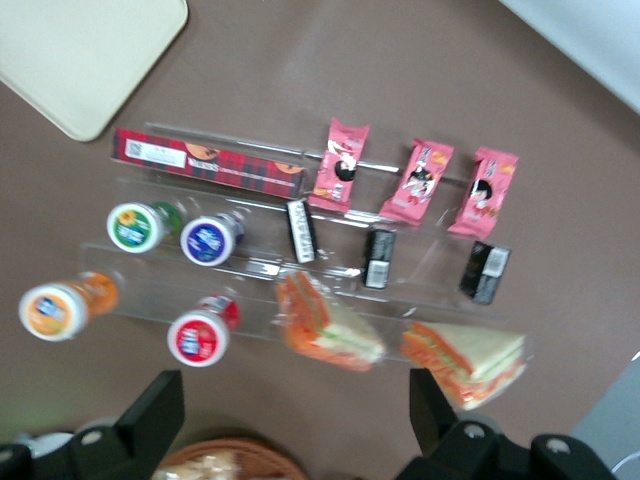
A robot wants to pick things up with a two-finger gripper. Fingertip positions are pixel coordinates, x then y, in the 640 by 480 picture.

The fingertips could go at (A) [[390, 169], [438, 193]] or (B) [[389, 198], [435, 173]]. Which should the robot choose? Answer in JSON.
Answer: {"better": "A", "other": "too_narrow"}

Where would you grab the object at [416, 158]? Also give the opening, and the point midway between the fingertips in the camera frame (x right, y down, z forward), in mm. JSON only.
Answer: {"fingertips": [[392, 172], [435, 191]], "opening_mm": 68, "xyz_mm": [128, -84, 552]}

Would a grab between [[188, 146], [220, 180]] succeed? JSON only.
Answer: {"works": false, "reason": "too_narrow"}

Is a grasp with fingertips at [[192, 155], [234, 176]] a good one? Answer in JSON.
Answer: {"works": false, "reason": "too_narrow"}

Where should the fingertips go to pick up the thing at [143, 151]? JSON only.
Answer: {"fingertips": [[209, 188], [218, 142]]}

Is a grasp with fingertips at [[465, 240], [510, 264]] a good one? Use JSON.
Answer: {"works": true}

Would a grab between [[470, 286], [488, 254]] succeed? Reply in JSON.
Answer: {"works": false, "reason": "too_narrow"}

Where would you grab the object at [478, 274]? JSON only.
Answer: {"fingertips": [[466, 301], [491, 238]]}

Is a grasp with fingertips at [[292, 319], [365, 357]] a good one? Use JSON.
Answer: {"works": false, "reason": "slips"}

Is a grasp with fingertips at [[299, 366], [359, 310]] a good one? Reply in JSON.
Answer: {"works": true}

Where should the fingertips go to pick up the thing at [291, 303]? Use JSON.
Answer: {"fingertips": [[292, 364], [362, 313]]}

